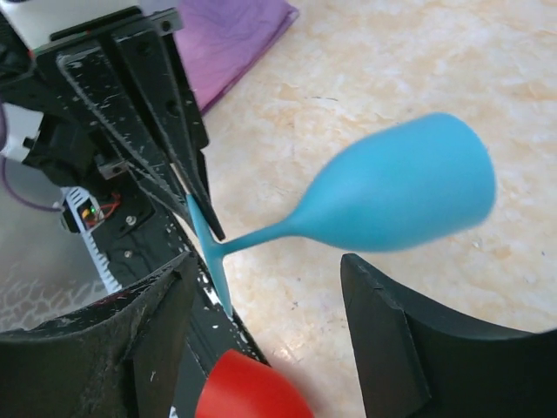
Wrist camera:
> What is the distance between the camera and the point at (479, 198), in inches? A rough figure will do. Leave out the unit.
8
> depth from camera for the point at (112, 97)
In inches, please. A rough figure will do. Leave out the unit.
7
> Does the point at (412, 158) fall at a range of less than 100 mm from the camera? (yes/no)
no
